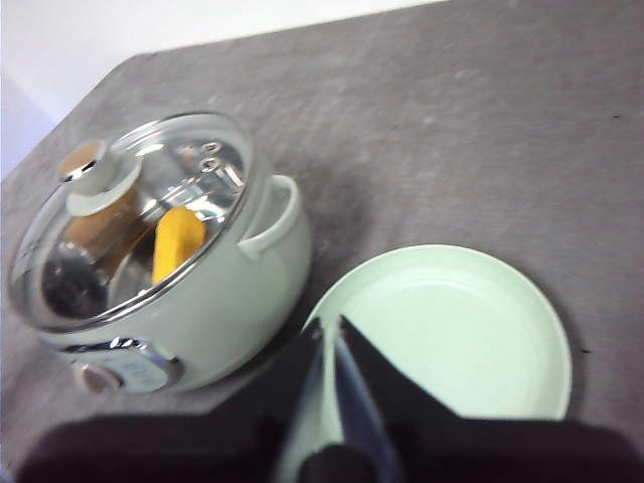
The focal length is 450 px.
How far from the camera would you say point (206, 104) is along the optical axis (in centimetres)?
76.5

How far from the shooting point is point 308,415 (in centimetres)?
9.8

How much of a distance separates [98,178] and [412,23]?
20.55 inches

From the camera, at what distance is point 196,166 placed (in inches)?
17.43

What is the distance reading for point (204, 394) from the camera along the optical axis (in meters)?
0.410

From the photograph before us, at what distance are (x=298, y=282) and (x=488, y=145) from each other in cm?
24.3

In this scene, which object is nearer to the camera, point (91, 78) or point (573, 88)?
point (573, 88)

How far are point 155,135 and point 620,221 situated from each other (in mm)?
412

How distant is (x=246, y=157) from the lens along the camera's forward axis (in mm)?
383

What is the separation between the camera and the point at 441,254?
38.0 cm

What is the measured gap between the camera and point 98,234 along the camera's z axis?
44.1 cm

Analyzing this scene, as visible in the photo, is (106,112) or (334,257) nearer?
(334,257)

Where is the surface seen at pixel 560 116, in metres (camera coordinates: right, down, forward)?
(0.230, -0.124, 0.454)

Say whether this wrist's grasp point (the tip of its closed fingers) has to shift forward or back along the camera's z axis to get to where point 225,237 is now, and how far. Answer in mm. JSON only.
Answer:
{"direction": "forward", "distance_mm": 191}

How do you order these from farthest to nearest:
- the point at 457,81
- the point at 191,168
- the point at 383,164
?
the point at 457,81, the point at 383,164, the point at 191,168

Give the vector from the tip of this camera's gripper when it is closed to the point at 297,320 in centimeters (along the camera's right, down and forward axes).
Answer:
(-3.0, 4.9, 28.8)

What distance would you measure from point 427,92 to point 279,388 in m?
0.534

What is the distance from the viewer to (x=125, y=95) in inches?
36.81

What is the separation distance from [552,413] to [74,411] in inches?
17.01

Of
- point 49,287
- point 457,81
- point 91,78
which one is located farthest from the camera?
point 91,78

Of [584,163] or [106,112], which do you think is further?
[106,112]

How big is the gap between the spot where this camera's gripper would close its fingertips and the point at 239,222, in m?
0.213

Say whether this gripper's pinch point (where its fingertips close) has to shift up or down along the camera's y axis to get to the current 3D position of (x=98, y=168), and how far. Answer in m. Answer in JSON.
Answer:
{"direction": "up", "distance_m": 0.080}

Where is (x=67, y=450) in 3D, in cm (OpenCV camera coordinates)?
(-3.0, 2.4, 5.2)

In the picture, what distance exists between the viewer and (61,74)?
47.62 inches

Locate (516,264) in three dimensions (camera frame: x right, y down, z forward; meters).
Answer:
(0.153, 0.020, 0.374)

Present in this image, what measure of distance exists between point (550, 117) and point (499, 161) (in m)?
0.072
